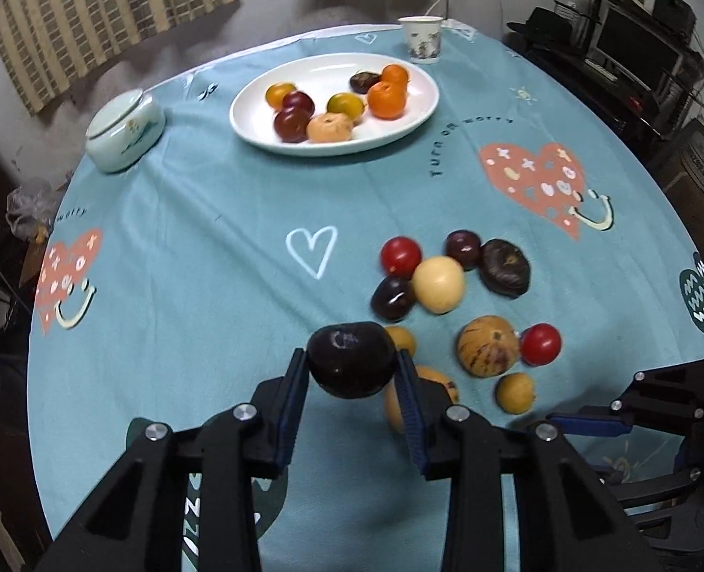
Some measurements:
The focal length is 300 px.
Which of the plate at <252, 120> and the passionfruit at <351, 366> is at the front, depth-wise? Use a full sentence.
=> Between the plate at <252, 120> and the passionfruit at <351, 366>, the lens is nearest to the passionfruit.
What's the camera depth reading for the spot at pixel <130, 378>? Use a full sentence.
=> The spot at pixel <130, 378> has a depth from the camera of 19.5 centimeters.
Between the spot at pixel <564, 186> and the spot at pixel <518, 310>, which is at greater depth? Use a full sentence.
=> Between the spot at pixel <564, 186> and the spot at pixel <518, 310>, the more distant from the lens is the spot at pixel <564, 186>.
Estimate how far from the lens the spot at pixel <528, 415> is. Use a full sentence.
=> The camera is separated from the spot at pixel <528, 415> by 17.4 centimeters.
